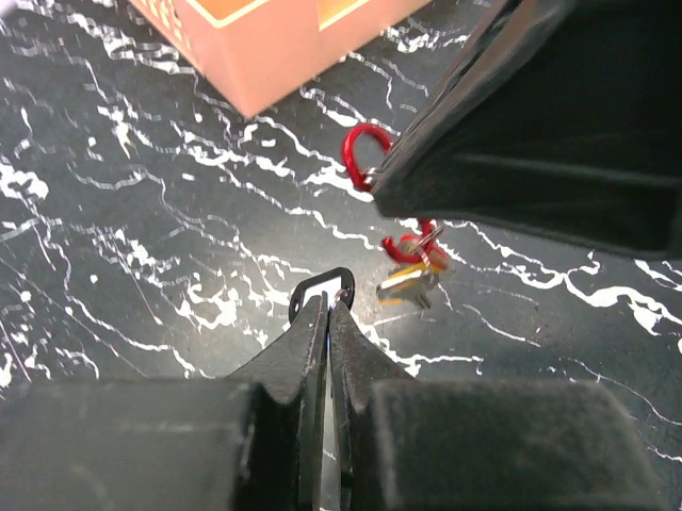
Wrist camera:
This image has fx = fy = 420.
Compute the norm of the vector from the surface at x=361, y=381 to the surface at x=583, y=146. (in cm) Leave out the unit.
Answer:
7.0
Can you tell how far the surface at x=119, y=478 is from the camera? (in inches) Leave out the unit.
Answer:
1.1
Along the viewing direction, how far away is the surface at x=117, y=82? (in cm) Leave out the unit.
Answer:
37.2
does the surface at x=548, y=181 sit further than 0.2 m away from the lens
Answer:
no
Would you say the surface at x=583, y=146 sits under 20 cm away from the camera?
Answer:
yes
